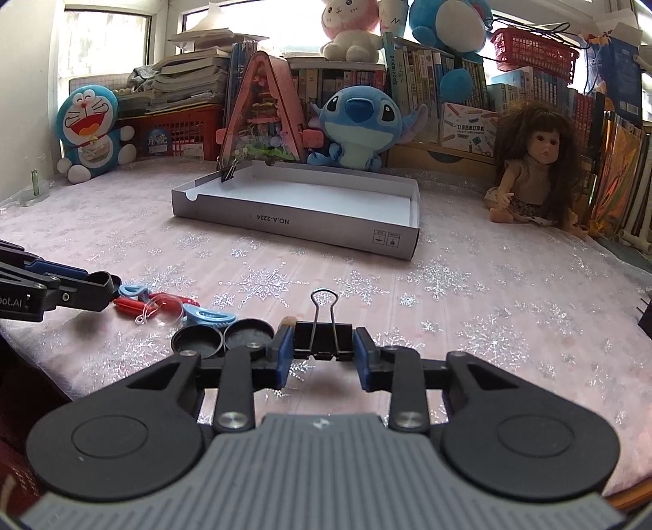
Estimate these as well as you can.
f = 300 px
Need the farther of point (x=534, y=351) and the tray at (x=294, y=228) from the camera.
The tray at (x=294, y=228)
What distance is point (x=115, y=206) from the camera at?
About 0.393 m
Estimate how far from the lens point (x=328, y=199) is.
About 0.448 m
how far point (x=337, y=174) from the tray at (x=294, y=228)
About 0.223 m
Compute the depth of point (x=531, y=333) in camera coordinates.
About 0.204 m
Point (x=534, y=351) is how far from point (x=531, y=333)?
About 0.022 m
